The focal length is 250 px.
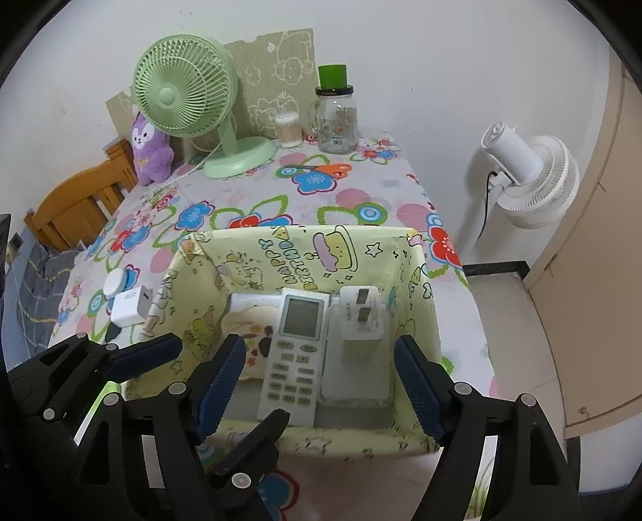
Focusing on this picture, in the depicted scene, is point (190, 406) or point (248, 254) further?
point (248, 254)

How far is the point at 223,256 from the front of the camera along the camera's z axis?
8.18 inches

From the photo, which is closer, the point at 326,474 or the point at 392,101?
the point at 326,474

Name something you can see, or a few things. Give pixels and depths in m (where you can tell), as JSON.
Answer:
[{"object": "wooden chair", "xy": [76, 204]}, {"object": "mint-green plastic desk fan", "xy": [189, 100], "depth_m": 0.281}, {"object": "bright flower-print cloth", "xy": [257, 200], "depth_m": 0.381}, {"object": "purple plush rabbit", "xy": [151, 150], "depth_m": 0.442}, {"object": "handled glass jar", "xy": [337, 122]}]

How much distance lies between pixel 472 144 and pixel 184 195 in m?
0.756

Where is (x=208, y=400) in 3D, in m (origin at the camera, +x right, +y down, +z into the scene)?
(-0.037, 0.042, 0.069)

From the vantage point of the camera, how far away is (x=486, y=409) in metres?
0.058

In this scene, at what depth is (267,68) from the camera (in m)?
0.406

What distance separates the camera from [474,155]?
56.5 centimetres

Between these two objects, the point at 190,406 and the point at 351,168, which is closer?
the point at 190,406

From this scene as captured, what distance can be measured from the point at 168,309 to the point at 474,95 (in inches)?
30.03

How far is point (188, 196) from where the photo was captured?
0.427 m

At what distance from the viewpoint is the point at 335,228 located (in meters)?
0.181

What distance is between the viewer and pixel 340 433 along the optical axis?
110 mm

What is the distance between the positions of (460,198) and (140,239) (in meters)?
0.885

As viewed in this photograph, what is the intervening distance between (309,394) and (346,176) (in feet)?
1.137

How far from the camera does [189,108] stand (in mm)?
295

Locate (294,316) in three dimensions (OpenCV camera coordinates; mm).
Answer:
(-21, 36, 210)
